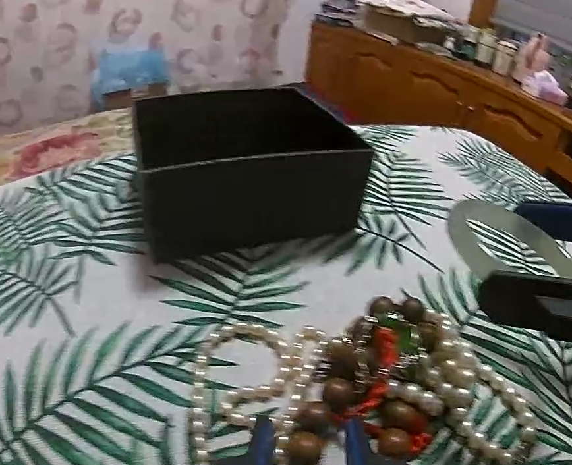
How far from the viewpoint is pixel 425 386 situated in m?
0.14

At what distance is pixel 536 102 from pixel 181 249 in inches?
53.46

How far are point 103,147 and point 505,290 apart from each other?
1.10 meters

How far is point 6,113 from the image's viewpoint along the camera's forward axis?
1580 millimetres

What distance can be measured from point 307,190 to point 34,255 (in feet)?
0.55

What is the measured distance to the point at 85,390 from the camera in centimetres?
14.6

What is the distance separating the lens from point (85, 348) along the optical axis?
0.16 metres

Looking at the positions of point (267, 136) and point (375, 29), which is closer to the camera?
point (267, 136)

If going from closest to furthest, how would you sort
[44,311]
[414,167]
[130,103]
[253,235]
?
[44,311]
[253,235]
[414,167]
[130,103]

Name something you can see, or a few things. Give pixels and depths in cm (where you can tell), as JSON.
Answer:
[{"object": "pearl necklace", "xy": [484, 440]}, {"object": "palm-leaf cloth", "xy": [16, 394], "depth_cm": 13.9}, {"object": "wooden cabinet", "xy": [477, 91], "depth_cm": 132.6}]

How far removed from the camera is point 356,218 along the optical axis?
0.815ft

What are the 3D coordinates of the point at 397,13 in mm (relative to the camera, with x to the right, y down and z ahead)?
(442, -969, 1520)

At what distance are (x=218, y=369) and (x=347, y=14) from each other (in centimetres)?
218.0

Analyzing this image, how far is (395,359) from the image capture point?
0.14 meters

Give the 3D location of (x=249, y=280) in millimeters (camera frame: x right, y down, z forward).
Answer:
(-19, 24, 209)

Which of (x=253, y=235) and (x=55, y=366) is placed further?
(x=253, y=235)

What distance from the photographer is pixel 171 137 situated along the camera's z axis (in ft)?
0.96

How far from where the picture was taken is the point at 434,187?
32.4 cm
